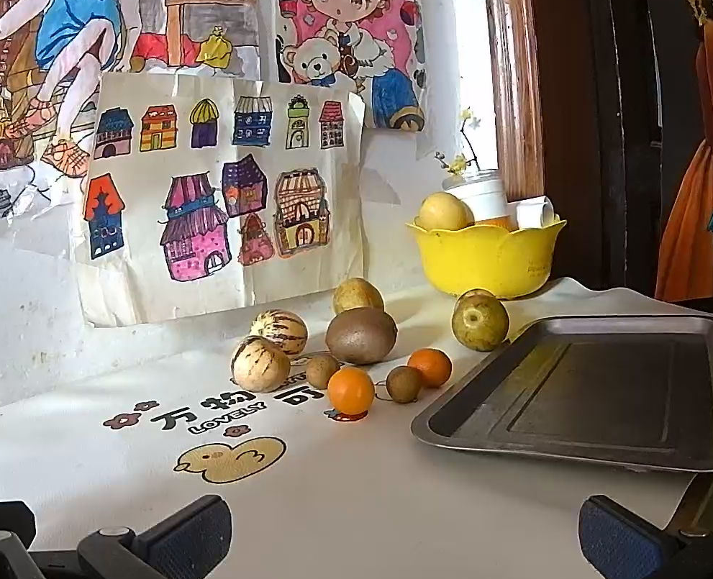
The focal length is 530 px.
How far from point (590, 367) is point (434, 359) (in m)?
0.13

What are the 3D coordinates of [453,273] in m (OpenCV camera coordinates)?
(0.118, -0.020, 0.655)

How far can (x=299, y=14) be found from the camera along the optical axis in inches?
23.91

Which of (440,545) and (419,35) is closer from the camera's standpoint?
(440,545)

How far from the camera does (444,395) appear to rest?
1.189ft

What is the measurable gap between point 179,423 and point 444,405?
194 millimetres

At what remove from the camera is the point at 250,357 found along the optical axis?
407 millimetres

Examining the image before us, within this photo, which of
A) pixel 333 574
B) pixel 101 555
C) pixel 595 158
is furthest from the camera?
pixel 595 158

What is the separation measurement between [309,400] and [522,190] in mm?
505

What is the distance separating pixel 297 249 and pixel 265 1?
0.31 m

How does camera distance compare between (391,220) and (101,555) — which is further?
(391,220)

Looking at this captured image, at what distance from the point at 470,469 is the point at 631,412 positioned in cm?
12.3

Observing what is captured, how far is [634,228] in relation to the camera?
88.6 centimetres

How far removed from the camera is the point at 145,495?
27.6 centimetres

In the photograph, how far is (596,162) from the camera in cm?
84.6

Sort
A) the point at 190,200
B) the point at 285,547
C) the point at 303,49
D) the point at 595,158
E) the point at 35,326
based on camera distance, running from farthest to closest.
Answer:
the point at 595,158 > the point at 303,49 > the point at 190,200 > the point at 35,326 > the point at 285,547

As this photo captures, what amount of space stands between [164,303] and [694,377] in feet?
1.59

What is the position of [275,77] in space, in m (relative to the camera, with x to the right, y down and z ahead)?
(-0.098, -0.252, 0.598)

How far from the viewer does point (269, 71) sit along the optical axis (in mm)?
593

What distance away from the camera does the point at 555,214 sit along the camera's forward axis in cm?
70.8

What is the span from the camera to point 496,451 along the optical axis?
275 mm

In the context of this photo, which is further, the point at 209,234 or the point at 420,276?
the point at 420,276

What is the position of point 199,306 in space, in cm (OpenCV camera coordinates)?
(-16.5, 1.4, 55.0)
